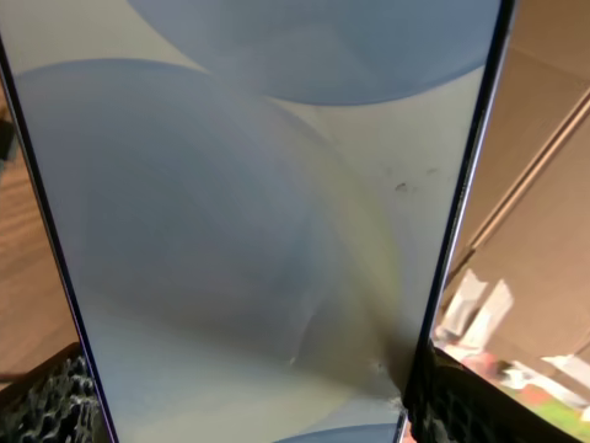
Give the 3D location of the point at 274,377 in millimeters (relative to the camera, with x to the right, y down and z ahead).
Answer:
(-5, 35, 89)

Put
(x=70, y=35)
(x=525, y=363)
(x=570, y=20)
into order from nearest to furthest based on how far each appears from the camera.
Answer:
(x=70, y=35), (x=570, y=20), (x=525, y=363)

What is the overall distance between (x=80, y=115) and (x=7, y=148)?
0.187m

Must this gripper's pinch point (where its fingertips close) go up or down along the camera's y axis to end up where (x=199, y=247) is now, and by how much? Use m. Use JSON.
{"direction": "up", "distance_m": 0.029}

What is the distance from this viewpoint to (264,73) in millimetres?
62

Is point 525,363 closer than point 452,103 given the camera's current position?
No

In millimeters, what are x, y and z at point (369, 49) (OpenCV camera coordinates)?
(11, -26, 61)

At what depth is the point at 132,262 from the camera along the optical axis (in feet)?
0.242

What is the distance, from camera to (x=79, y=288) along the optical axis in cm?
7.6

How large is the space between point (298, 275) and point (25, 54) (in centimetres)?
5.9

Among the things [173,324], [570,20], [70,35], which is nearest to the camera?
[70,35]

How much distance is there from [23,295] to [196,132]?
290 mm

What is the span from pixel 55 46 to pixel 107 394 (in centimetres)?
7.5

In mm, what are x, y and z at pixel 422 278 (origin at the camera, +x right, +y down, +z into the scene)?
(24, 11, 79)

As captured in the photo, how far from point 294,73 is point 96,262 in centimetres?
5.0

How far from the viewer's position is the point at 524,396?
105.3 cm

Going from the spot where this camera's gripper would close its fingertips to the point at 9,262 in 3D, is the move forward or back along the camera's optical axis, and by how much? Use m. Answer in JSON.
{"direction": "forward", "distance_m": 0.154}

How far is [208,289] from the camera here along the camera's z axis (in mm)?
78

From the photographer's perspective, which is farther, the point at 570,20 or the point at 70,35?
the point at 570,20

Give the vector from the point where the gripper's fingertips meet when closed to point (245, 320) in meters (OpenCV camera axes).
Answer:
(-0.001, -0.014, -0.013)

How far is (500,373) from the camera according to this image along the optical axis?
3.431 feet

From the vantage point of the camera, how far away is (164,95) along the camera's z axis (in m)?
0.062

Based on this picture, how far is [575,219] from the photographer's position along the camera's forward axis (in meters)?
0.845

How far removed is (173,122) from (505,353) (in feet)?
3.765

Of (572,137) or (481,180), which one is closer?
(572,137)

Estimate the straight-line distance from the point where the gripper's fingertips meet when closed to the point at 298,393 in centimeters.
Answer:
1.2

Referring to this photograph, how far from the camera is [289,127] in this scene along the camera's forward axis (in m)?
0.066
